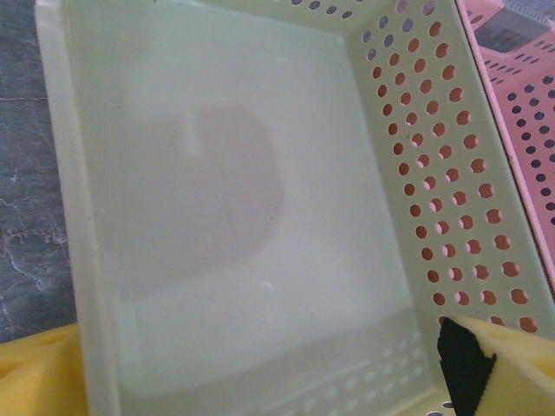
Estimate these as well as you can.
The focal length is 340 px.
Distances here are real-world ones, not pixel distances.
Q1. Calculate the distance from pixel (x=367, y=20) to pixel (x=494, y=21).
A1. 11 cm.

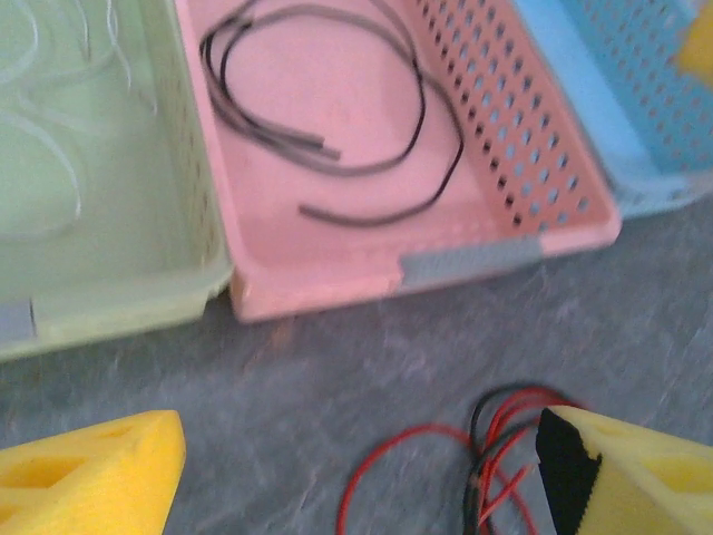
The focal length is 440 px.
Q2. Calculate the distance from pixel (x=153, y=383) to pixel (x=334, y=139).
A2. 19 cm.

